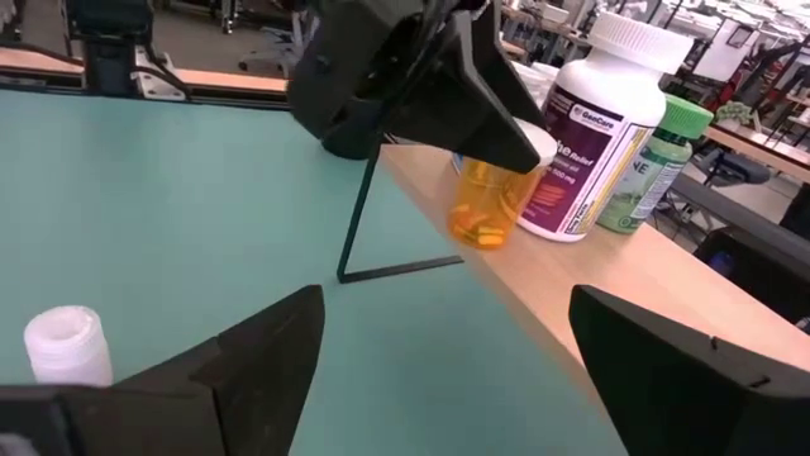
After turning this image a quarter turn clockwise, is the white bottle at (x=66, y=342) below or above the cap at (x=637, y=42)?
above
If my eyes are on the white bottle at (x=66, y=342) and I'm where the camera is, should I glance right or left to spot the green-capped bottle at (x=656, y=166)?
right
In which direction, left or right, would the cap at (x=637, y=42) travel across the frame if it were brought toward the middle?
left
Say the green-capped bottle at (x=656, y=166) is blown rightward. Does it drift toward the middle or the edge of the image?
the edge
If the photo is rotated 90 degrees clockwise, which ends up farther right: the cap at (x=637, y=42) or the white bottle at (x=66, y=342)?
the cap
